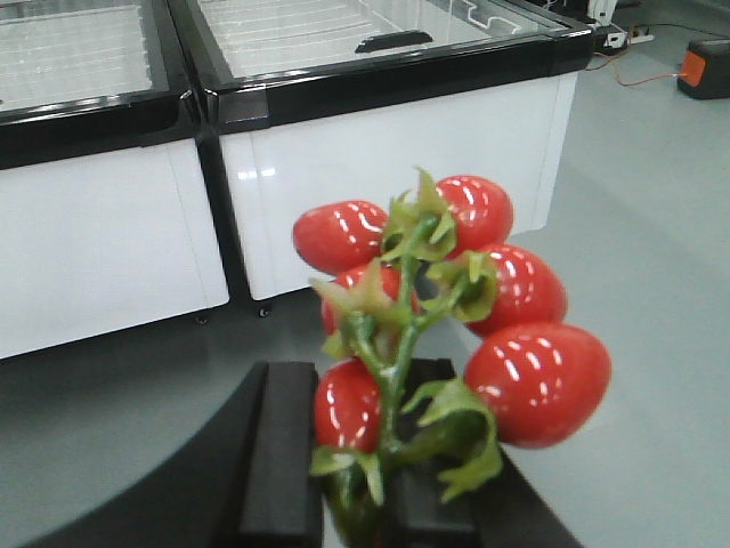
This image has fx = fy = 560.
Tell me how far into the scene the spot at [711, 407] sits, measured from the camera. Tell me briefly. 1.40 m or so.
Which is farther out, the spot at [499, 448] or the spot at [310, 54]? Tell me briefly. Probably the spot at [310, 54].
How much more depth does the spot at [593, 428] have than the spot at [81, 78]? Tell me briefly. Around 0.25 m deeper.
If you stretched a string from the spot at [711, 407] straight to the spot at [499, 448], how long would it be? Answer in a sentence. I get 1.61 m.
Checking: how far is the spot at [257, 340] from my camera right now? Answer in a sentence. The camera is 1.65 m from the spot at [257, 340].
Distance of the spot at [593, 428] relative to the spot at [545, 476]? Tell me briefly. Approximately 0.19 m.
depth from camera for the spot at [545, 476]
Tell me briefly. 1.25 m or so.
